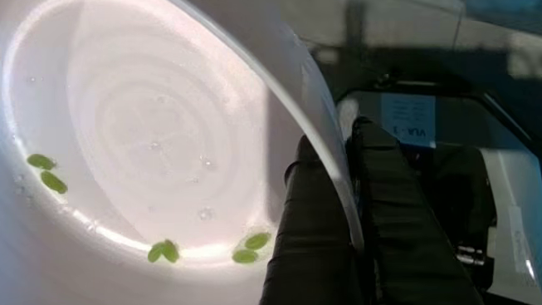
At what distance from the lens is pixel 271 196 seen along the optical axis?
0.526 feet

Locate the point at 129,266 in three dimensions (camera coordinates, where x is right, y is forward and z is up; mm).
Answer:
(-47, 179, -38)

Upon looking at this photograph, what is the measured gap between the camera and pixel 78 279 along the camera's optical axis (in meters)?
0.172

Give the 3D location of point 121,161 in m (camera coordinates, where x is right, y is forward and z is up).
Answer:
(-0.046, 0.167, -0.003)

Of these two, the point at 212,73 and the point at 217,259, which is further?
the point at 217,259

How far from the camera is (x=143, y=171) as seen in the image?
0.167 meters

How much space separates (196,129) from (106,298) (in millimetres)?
64

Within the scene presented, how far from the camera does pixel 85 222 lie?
17.9 centimetres

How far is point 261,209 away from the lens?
0.537 feet

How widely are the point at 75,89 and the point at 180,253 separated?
62mm

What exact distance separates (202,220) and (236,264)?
0.019 metres

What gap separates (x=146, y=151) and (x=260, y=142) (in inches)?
1.42

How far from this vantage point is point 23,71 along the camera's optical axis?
6.22 inches

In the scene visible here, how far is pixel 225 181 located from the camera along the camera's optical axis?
0.529ft

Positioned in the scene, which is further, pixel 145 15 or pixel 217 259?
pixel 217 259

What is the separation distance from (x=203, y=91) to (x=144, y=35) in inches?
0.83

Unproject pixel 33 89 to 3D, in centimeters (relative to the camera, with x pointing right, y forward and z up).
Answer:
(-6.9, 16.0, 1.8)

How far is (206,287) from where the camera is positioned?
17.7 cm

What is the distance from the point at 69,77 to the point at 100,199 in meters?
0.041

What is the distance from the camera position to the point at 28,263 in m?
0.168
